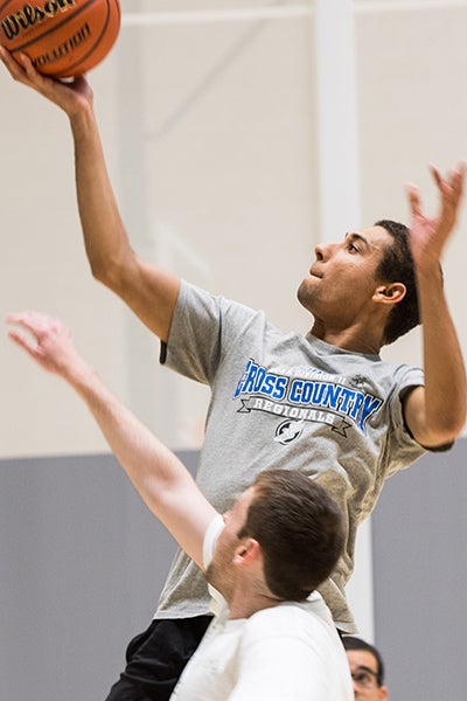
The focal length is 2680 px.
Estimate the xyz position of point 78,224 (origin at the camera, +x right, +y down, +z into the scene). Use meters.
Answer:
(-0.66, -0.53, 11.37)

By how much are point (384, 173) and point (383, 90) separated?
367 millimetres

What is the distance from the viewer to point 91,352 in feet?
36.5

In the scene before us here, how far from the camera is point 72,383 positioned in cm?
493

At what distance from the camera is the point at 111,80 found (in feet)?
37.6

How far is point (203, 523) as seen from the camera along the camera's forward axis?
506cm

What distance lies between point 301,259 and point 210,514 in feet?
20.4

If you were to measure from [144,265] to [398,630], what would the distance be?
15.5ft

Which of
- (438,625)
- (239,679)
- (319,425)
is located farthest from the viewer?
(438,625)

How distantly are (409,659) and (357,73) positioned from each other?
254 cm

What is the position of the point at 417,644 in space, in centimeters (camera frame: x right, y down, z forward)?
(74, 118, 1075)

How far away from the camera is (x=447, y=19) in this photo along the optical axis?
455 inches

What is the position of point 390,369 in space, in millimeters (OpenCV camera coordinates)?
(369, 45, 6285)

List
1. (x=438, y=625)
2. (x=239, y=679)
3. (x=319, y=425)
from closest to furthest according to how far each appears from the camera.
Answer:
(x=239, y=679)
(x=319, y=425)
(x=438, y=625)

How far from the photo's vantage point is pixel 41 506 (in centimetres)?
1092

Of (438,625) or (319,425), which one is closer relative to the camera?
(319,425)

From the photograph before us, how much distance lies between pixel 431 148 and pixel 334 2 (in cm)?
75

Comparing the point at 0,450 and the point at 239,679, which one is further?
the point at 0,450

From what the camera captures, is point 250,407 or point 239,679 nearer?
point 239,679

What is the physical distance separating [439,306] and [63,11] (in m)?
1.22

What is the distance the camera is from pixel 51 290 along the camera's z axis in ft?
37.0

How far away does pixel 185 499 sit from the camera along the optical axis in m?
5.12

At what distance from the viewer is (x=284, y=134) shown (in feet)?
37.5
